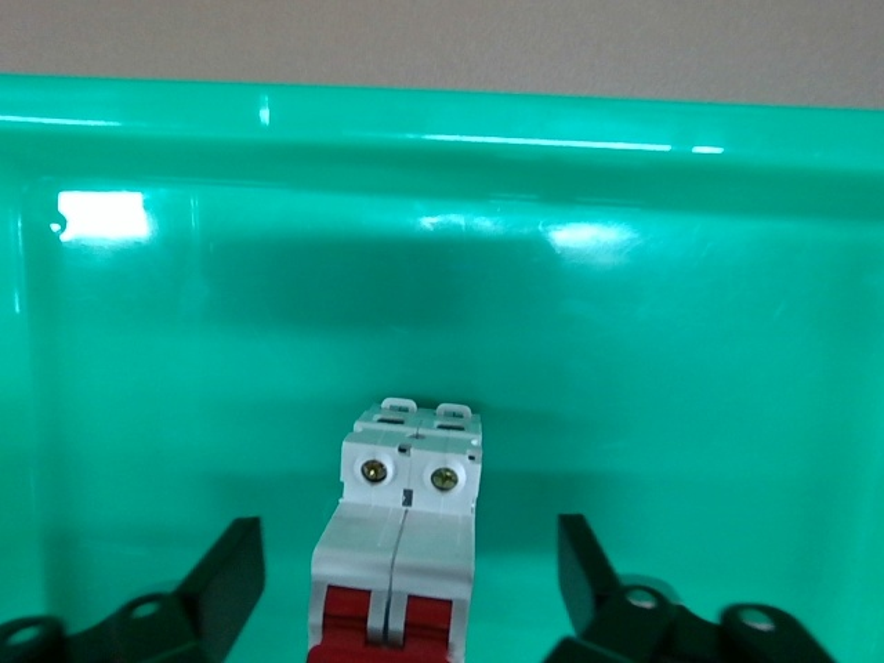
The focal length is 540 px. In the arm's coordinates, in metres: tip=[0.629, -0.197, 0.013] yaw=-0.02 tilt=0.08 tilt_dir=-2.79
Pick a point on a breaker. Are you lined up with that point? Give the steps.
Breaker: at (401, 553)
Where the gripper would land: (410, 528)
Error right in the picture ~ 0.004 m
Error up in the picture ~ 0.017 m (measured in the arm's xy plane; from this camera angle, the point appears below the landing spot)
Picture right, in the arm's axes = (cos(yaw), sin(yaw)) = (cos(-0.02), sin(-0.02)) = (1.000, -0.020)
Picture up, in the arm's axes = (-sin(yaw), cos(yaw)) = (0.020, 1.000)
Move = error right * picture right + error up * picture up = 0.004 * (1.000, -0.020) + 0.017 * (0.020, 1.000) = (0.004, 0.017) m
Goal = tip + move = (0.629, -0.197) + (0.004, 0.017) = (0.633, -0.180) m
Distance to move = sqrt(0.004**2 + 0.017**2) = 0.017 m
Lined up (within 0.02 m)? 0.017 < 0.02, so yes
